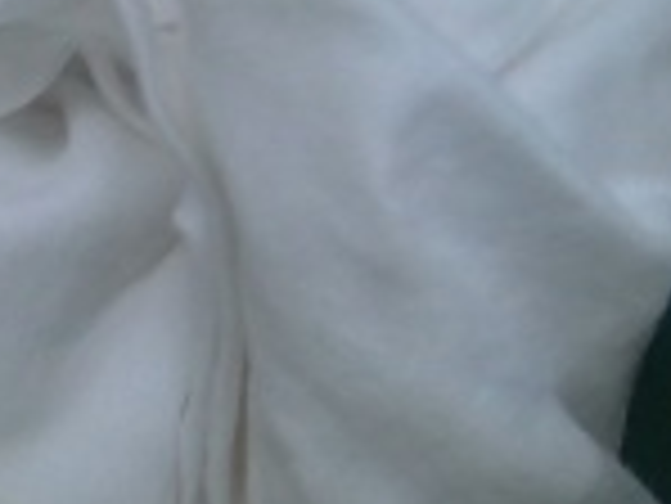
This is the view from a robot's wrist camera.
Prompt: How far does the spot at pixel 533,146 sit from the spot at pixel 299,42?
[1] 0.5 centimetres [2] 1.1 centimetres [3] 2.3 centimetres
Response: [3] 2.3 centimetres

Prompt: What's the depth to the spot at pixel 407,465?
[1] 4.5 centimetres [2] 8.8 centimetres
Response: [2] 8.8 centimetres

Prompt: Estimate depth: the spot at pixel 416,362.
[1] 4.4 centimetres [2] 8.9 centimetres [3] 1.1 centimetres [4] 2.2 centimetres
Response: [2] 8.9 centimetres

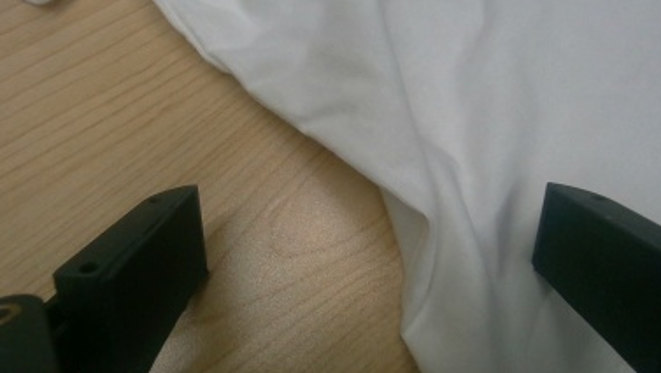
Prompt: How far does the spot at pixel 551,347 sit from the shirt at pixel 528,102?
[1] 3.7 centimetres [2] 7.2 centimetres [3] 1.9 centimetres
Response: [2] 7.2 centimetres

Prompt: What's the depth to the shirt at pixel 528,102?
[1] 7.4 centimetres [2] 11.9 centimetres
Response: [2] 11.9 centimetres

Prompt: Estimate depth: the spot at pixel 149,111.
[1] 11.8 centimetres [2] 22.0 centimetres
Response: [1] 11.8 centimetres

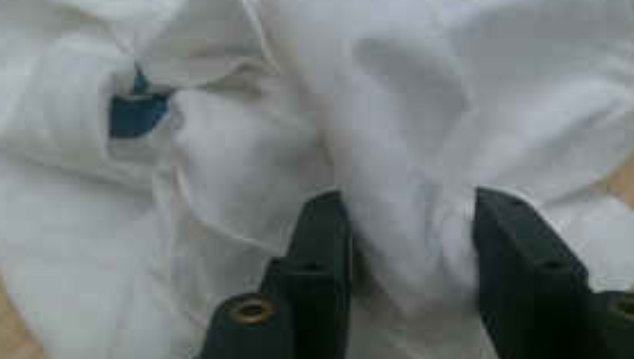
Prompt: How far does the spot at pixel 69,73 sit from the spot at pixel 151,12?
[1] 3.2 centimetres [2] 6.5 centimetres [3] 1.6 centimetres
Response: [1] 3.2 centimetres

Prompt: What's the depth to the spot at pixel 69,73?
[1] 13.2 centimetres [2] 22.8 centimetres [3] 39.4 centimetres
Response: [1] 13.2 centimetres

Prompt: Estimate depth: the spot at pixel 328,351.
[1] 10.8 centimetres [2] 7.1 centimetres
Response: [2] 7.1 centimetres

